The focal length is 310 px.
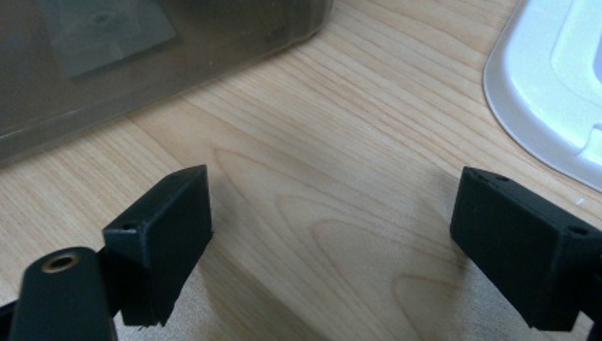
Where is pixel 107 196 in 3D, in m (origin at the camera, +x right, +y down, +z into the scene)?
(-0.067, 0.009, 0.106)

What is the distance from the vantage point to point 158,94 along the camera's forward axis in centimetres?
12.3

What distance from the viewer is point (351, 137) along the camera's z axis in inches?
4.63

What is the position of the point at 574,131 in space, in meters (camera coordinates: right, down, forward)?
(0.094, -0.013, 0.105)

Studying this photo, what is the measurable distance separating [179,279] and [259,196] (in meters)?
0.042

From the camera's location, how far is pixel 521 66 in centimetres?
12.0

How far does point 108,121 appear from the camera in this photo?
4.76 inches

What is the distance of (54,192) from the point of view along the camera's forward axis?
0.107 m

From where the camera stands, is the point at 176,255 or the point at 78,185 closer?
the point at 176,255

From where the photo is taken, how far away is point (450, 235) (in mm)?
99

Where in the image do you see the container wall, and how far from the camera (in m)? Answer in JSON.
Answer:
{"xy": [142, 57], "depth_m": 0.107}

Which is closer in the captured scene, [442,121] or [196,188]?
[196,188]

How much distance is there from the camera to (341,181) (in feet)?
0.357

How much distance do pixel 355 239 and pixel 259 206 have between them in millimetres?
34

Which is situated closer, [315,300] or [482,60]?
[315,300]

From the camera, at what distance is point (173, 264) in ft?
0.222

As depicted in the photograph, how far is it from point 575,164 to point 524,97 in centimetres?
2.9

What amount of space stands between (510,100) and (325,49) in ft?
0.255
